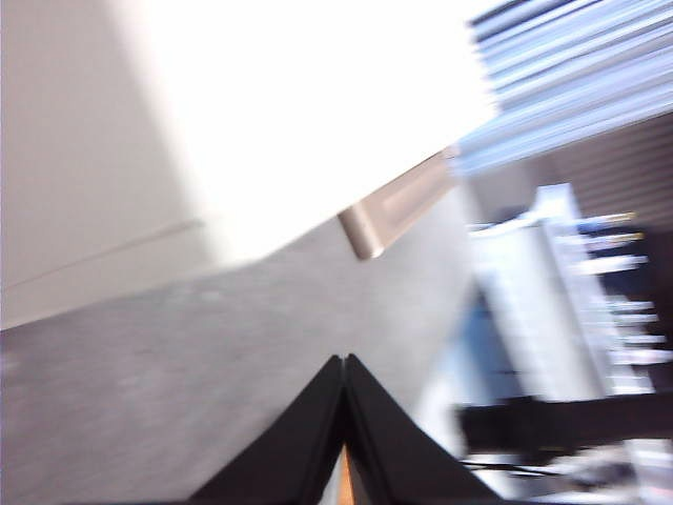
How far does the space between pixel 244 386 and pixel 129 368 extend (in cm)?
9.8

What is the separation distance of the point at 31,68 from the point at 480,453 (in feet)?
2.382

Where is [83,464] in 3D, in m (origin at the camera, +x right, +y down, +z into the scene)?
(-0.144, 0.117, 0.264)

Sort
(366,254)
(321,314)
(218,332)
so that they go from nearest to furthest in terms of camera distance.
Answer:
1. (218,332)
2. (321,314)
3. (366,254)

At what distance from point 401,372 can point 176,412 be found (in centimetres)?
32.6

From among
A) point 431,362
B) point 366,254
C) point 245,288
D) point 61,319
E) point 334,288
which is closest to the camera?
point 61,319

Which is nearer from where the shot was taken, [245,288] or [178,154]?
[178,154]

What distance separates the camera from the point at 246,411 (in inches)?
14.50

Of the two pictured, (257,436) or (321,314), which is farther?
(321,314)

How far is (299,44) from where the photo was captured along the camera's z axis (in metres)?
0.136

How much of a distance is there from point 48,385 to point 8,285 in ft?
0.465

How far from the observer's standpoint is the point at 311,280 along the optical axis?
1.573 feet

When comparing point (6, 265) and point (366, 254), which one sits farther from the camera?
point (366, 254)

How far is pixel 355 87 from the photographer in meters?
0.165

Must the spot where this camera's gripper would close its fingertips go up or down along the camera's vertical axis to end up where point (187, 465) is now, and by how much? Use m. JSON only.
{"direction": "down", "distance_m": 0.110}

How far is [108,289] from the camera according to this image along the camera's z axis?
130mm

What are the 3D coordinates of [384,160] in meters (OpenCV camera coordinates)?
(0.015, -0.035, 0.178)

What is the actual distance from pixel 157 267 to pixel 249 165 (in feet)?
0.109

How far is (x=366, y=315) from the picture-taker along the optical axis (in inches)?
21.63

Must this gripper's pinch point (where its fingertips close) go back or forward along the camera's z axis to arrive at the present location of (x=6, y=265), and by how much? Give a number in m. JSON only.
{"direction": "forward", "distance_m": 0.018}

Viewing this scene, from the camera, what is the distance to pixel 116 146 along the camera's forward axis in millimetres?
103

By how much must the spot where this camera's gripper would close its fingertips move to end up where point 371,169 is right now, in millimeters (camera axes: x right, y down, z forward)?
(9, -59, 44)

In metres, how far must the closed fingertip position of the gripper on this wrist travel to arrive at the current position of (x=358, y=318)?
0.412

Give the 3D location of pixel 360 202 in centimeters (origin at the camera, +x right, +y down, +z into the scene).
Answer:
(1.9, -6.2, 58.0)

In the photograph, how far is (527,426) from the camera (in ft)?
2.241

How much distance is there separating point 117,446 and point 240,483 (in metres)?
0.254

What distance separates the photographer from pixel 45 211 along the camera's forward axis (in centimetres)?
12.3
